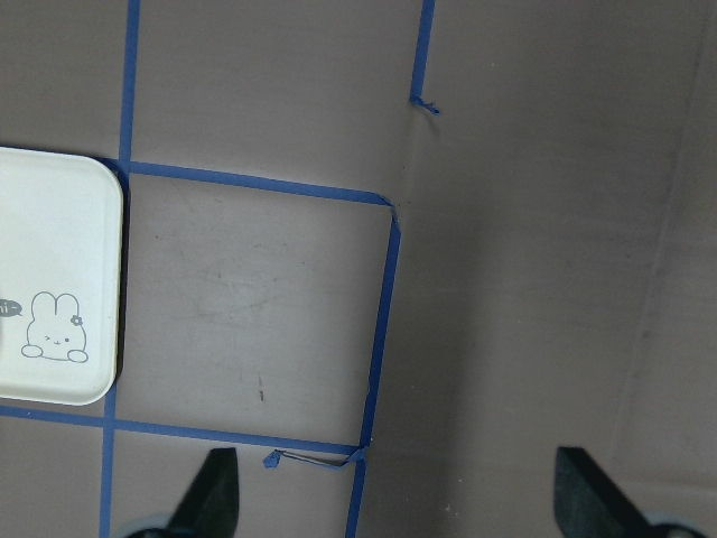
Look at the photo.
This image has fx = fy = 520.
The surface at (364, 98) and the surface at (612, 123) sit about 0.215 meters from each other.
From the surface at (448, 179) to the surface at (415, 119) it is 0.059 meters.
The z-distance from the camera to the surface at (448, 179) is 0.453 meters.
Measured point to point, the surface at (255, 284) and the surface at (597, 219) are 0.310 meters apart.
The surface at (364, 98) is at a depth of 0.440 meters.
